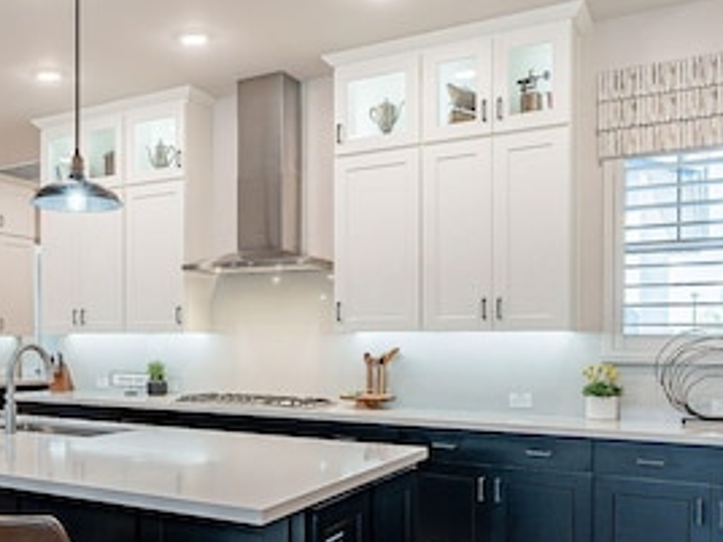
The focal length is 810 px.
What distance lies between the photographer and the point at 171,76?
16.6 ft

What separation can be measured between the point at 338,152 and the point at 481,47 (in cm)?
92

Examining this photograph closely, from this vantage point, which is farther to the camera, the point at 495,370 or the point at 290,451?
the point at 495,370

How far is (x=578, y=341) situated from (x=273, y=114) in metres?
2.21

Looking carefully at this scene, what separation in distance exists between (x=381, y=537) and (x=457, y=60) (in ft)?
9.16

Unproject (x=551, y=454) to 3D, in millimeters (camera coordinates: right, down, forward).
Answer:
(854, 874, 4018)

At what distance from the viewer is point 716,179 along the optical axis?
14.5 feet

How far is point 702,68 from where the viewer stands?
4.44 m

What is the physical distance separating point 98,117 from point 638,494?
4074 mm

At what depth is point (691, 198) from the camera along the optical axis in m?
4.44

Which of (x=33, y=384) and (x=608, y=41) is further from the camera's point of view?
(x=33, y=384)

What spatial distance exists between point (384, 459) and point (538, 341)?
7.14ft

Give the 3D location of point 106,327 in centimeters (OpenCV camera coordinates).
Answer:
(-179, 39, 543)

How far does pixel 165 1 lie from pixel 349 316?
1.97 metres

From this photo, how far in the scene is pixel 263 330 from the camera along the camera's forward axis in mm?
5360

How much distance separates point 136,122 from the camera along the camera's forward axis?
5.46 metres

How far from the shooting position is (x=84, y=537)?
2468mm

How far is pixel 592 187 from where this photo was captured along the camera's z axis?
15.1 ft

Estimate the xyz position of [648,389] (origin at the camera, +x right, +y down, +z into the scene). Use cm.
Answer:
(140, 62, 446)

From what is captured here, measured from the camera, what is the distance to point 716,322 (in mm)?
4353

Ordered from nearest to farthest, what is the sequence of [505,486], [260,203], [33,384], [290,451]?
1. [290,451]
2. [505,486]
3. [260,203]
4. [33,384]

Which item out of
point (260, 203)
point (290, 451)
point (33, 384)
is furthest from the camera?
point (33, 384)

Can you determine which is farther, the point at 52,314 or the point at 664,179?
the point at 52,314
